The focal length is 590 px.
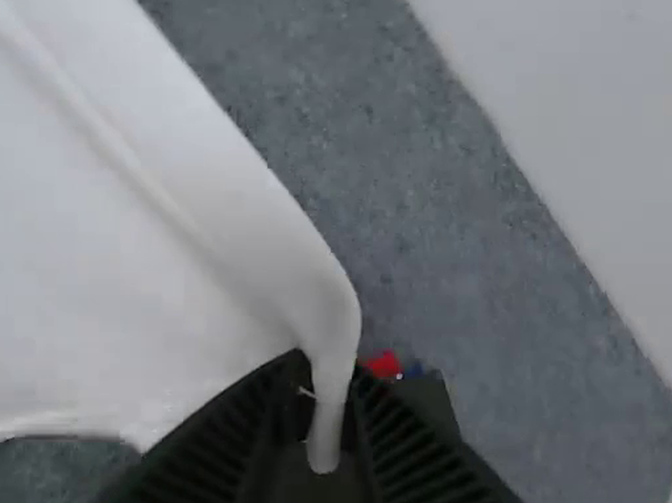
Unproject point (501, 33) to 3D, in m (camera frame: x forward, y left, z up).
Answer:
(0.411, -0.114, 0.150)

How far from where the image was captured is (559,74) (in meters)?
0.393

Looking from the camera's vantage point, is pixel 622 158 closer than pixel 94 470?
No

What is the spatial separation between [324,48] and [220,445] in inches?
14.15

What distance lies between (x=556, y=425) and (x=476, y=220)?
0.187 metres

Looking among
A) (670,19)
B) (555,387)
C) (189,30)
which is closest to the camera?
(670,19)

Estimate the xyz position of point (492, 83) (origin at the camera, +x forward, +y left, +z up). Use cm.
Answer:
(43.9, -11.5, 12.4)

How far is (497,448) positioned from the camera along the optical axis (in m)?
0.445

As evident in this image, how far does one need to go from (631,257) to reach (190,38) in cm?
33.8

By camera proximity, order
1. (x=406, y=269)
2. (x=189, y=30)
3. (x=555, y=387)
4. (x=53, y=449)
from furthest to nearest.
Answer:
(x=555, y=387) > (x=406, y=269) > (x=189, y=30) > (x=53, y=449)

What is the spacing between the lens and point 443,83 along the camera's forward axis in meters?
0.476

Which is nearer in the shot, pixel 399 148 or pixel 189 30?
pixel 189 30

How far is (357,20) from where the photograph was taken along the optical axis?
43.7 centimetres

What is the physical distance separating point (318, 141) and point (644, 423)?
0.400 m

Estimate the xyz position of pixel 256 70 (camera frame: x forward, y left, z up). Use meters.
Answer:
(0.380, 0.050, 0.113)

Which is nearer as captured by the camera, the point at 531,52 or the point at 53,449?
the point at 53,449

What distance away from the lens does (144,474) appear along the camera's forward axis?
0.296ft

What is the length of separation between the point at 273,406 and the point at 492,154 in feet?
1.382

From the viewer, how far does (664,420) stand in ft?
1.803

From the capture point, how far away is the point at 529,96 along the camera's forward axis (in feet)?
1.380

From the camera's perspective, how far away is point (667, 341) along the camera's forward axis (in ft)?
1.500

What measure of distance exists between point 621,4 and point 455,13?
0.129 metres

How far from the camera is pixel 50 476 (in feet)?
0.912
